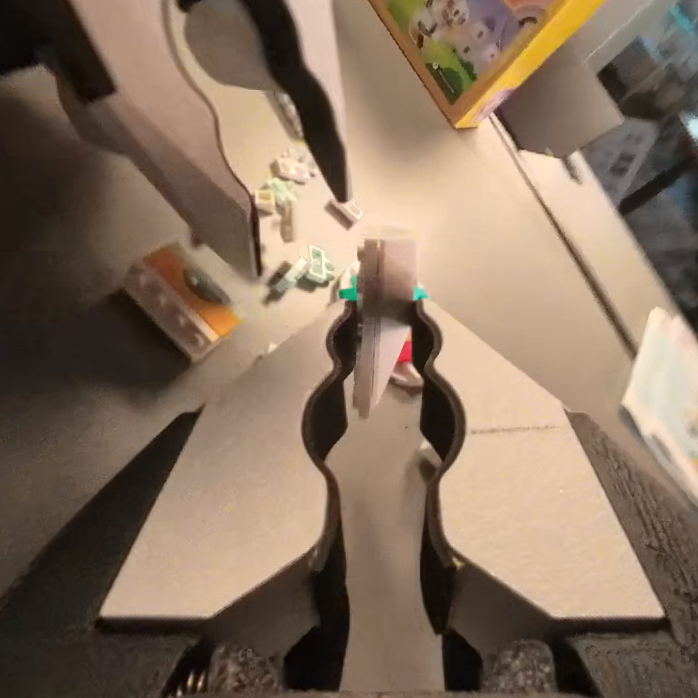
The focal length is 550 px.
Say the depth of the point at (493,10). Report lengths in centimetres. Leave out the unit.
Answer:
35.6
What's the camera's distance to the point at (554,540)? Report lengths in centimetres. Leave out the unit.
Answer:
7.1
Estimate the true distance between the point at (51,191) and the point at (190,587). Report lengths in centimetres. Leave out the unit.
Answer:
15.3
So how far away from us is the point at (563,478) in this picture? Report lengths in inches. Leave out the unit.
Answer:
3.2
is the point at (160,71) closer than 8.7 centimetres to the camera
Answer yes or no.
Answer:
No.
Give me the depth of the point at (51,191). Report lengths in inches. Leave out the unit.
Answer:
7.0
